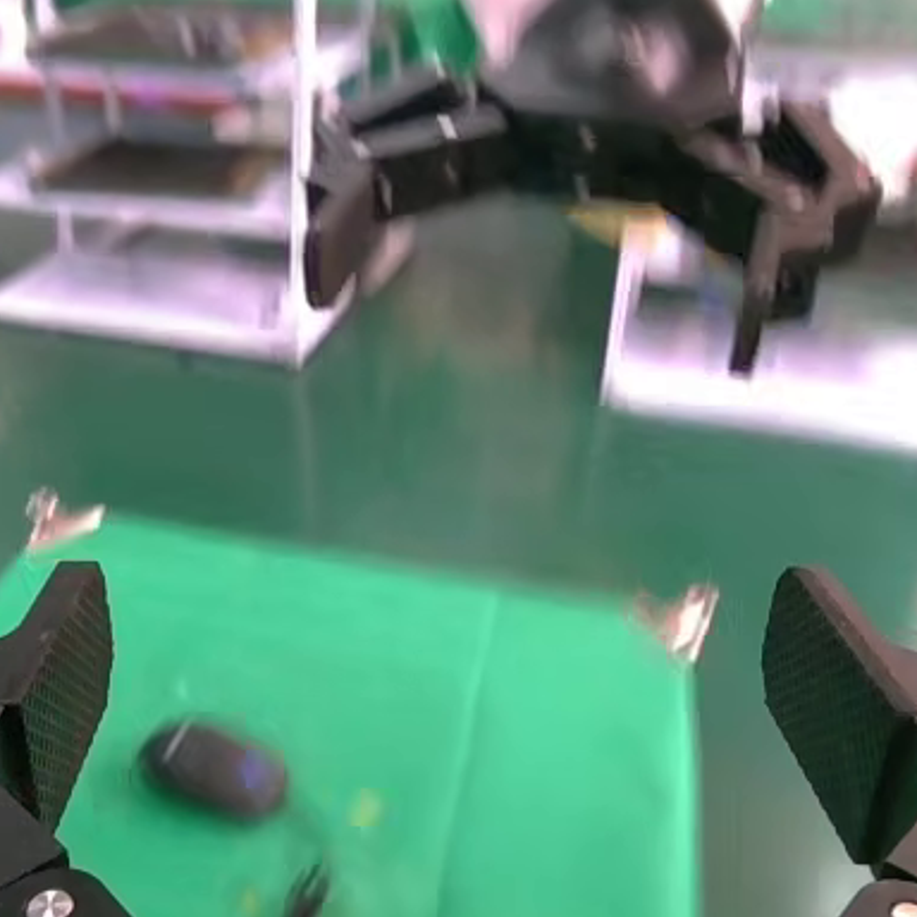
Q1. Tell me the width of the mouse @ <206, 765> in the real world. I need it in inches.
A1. around 2.0 inches

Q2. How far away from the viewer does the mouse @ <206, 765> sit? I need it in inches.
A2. around 26.4 inches

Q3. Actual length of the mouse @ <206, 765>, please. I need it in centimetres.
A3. around 9.9 centimetres

